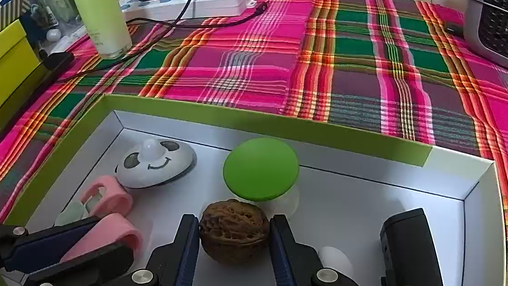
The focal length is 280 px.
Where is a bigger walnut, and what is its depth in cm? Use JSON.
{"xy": [234, 228], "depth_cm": 10.8}
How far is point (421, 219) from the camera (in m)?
0.090
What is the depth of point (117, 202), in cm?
14.0
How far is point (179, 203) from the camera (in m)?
0.151
